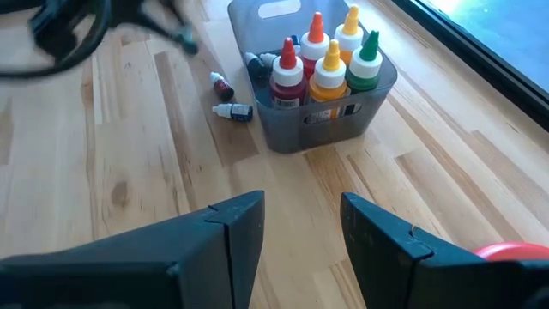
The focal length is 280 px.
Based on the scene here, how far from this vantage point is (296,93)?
0.241 meters

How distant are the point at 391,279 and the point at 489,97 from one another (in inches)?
15.27

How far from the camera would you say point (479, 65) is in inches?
14.82

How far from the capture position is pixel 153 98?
364 mm

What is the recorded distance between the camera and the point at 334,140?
1.020ft

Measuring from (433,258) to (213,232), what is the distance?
47mm

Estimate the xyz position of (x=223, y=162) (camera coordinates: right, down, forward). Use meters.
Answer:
(-0.062, 0.009, 0.309)

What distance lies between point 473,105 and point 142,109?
1.374 feet

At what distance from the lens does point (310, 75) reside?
0.820ft

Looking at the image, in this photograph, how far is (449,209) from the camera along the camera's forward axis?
274 millimetres

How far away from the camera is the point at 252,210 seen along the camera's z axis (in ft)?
0.285

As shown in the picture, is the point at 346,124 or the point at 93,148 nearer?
the point at 346,124

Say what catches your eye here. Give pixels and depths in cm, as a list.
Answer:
- bin [313,93]: 24.1 cm

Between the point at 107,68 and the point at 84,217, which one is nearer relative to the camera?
the point at 84,217

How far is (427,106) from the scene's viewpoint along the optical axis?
34.6 centimetres

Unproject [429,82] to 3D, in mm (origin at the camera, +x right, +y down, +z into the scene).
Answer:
(200, -96, 370)

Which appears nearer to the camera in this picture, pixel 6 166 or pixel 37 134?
pixel 6 166

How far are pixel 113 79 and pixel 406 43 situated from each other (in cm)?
42.8
